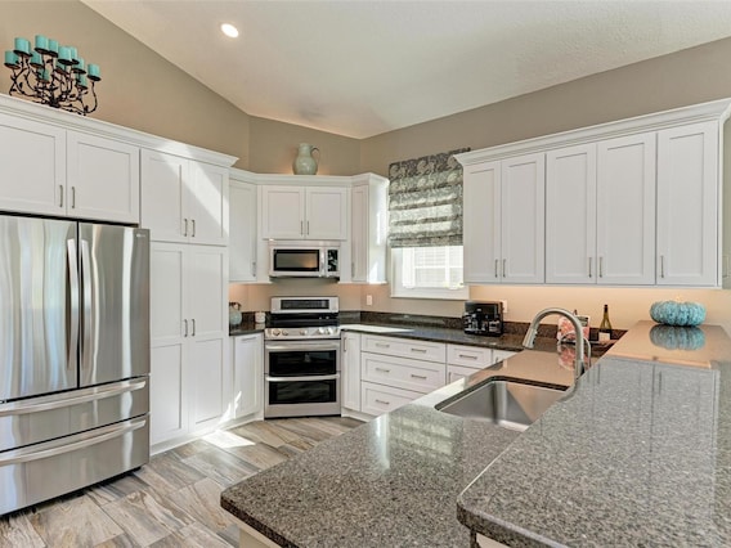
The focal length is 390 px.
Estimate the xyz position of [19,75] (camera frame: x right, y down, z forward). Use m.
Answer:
(-2.41, -1.39, 2.71)

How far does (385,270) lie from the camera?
14.1 ft

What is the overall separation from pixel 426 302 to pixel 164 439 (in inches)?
104

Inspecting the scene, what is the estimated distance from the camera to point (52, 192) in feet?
8.18

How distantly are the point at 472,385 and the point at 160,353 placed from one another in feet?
7.98

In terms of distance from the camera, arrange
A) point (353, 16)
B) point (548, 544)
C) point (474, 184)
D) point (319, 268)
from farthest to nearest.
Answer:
point (319, 268) > point (474, 184) > point (353, 16) > point (548, 544)

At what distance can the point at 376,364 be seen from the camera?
3.69m

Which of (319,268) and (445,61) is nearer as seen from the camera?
(445,61)

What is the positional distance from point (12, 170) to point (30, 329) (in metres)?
0.97

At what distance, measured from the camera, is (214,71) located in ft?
12.2

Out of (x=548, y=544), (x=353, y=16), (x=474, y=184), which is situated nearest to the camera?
(x=548, y=544)

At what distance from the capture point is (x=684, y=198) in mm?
2482

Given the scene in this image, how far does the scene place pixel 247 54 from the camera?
334cm

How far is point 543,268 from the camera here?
118 inches

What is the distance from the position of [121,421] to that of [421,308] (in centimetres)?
277

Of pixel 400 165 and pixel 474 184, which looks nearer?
pixel 474 184

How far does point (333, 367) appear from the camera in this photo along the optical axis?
153 inches

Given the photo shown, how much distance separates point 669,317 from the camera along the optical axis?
2.60 m

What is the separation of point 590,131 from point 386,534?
2.98 m

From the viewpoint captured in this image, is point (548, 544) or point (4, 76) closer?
point (548, 544)

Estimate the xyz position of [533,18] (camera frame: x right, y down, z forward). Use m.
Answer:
(1.07, -1.63, 2.52)

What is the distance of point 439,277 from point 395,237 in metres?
0.62

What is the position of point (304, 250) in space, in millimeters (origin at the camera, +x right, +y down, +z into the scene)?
(-634, -246, 4054)
